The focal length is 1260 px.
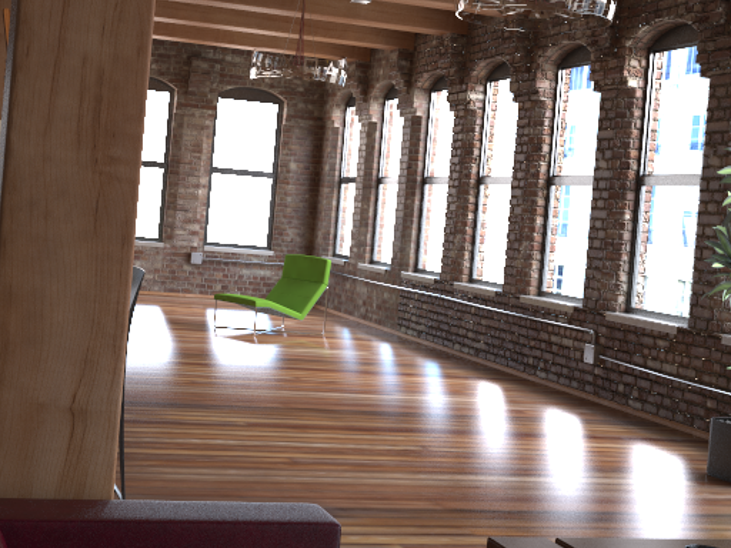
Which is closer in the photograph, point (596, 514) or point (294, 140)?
point (596, 514)

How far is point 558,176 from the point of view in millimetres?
10929

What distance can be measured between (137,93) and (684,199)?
6.94 m

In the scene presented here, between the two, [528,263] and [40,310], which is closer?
[40,310]

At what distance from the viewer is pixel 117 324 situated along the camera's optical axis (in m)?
2.74

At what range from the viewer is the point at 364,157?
50.1ft

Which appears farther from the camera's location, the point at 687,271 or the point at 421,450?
the point at 687,271

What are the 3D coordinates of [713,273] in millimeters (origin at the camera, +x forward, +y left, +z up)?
(8439, -2281, 9)

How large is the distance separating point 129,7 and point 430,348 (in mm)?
10064

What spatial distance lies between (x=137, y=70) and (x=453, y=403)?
21.2 ft

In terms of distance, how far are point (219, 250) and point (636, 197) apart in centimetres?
809

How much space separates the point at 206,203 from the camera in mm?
16669

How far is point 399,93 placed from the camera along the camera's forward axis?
14.0 metres

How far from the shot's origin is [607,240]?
32.0ft

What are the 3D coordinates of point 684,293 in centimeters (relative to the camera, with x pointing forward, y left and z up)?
(902, -224, -13)

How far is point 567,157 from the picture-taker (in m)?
10.8

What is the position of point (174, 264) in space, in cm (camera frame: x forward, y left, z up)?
(1651, 250, 12)

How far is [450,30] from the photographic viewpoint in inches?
487

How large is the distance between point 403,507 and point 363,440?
5.16 feet

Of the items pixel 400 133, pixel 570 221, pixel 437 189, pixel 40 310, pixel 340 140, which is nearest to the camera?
pixel 40 310

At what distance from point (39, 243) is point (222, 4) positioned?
9442 mm

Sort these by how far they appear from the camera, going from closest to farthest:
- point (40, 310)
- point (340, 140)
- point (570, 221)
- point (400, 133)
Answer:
point (40, 310) → point (570, 221) → point (400, 133) → point (340, 140)

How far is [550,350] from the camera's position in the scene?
10483mm
